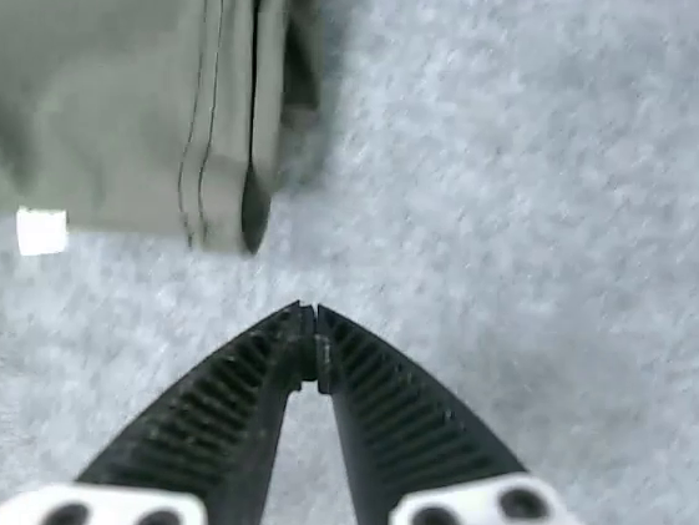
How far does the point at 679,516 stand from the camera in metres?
0.28

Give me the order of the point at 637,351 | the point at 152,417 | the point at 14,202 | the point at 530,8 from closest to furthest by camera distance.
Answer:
the point at 152,417
the point at 530,8
the point at 14,202
the point at 637,351

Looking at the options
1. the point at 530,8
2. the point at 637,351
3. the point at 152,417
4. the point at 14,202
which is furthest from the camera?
the point at 637,351

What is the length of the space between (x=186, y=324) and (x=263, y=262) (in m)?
0.04

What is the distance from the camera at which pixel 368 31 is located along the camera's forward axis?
188 millimetres

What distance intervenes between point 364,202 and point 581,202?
8.1 cm

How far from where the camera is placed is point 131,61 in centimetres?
18.9

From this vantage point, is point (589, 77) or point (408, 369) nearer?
point (408, 369)

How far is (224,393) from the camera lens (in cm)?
10.2

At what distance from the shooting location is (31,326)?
0.23m

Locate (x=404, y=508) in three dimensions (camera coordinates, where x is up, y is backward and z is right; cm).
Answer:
(-3.2, -7.6, 0.7)

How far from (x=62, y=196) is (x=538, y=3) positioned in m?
0.18

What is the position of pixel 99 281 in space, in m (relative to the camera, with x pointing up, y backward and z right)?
(-0.007, -0.224, -0.098)

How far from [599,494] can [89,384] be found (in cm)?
23.8

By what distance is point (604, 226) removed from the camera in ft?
0.71

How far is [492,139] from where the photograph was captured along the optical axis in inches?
7.96

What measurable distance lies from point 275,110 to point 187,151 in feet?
0.12

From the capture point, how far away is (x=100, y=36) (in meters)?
0.19

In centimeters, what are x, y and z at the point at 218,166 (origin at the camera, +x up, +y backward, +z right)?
(3.4, -20.2, -4.7)

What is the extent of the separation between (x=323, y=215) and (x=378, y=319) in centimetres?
5.1

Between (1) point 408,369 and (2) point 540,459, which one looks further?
(2) point 540,459

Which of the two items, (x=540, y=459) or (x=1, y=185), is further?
(x=540, y=459)

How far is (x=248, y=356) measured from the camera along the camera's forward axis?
0.376ft
